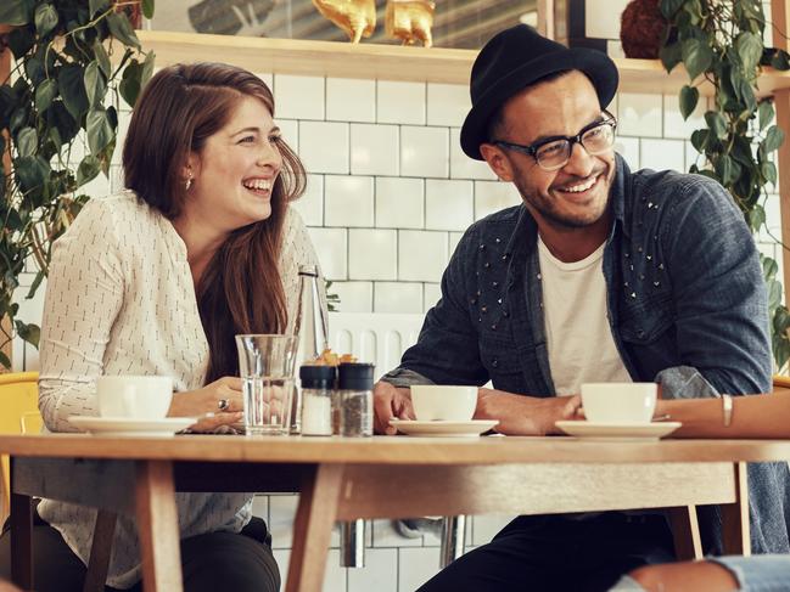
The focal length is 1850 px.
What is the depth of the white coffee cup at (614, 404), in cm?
229.5
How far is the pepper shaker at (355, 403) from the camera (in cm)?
233.3
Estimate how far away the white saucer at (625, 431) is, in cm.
227.1
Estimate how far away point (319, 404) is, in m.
2.352
